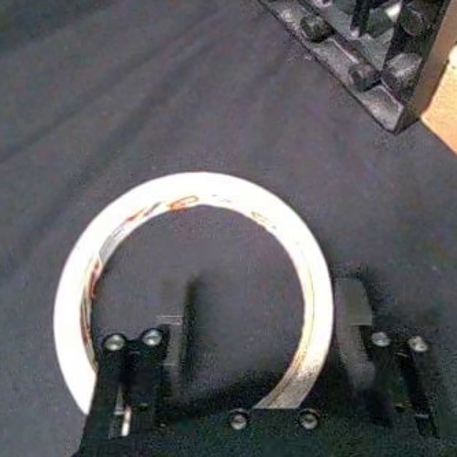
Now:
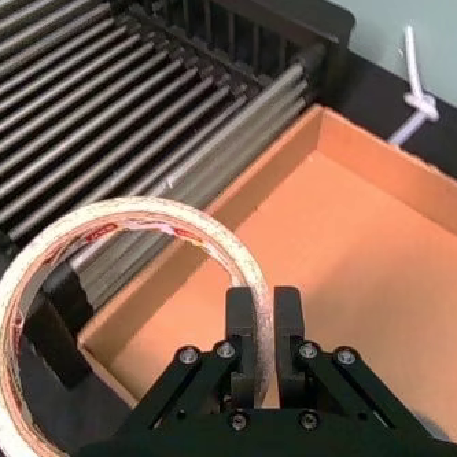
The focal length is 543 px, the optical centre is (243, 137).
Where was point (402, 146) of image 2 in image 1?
out of view
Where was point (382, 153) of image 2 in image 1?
out of view
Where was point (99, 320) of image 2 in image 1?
out of view
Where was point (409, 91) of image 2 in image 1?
out of view
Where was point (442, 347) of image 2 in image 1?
out of view
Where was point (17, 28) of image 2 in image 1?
out of view
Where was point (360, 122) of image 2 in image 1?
out of view
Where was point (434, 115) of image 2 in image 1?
out of view
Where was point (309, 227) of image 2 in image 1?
out of view
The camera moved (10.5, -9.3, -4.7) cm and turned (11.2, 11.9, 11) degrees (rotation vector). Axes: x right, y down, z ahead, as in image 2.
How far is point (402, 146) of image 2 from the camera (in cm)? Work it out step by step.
Match in image 1: out of view, so can't triangulate
Depth ~ 37.7 cm
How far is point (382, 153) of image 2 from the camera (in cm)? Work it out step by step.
Match in image 1: out of view, so can't triangulate
Depth ~ 33.1 cm
